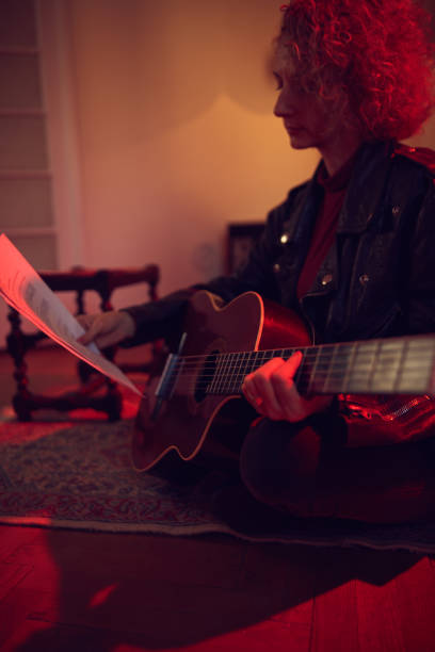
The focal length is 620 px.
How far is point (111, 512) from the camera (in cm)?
131.4
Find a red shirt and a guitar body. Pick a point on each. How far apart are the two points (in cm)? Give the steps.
Red shirt: pixel (324, 222), depth ≈ 139.0 cm
Guitar body: pixel (209, 340), depth ≈ 131.8 cm
Gap in the image plane ≈ 36.7 cm
Depth gap = 139.0 − 131.8 = 7.2 cm
Distance = √(gap in the image plane² + depth gap²) = √(36.7² + 7.2²) = 37.4 cm
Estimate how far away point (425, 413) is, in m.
1.109
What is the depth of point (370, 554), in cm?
115.6
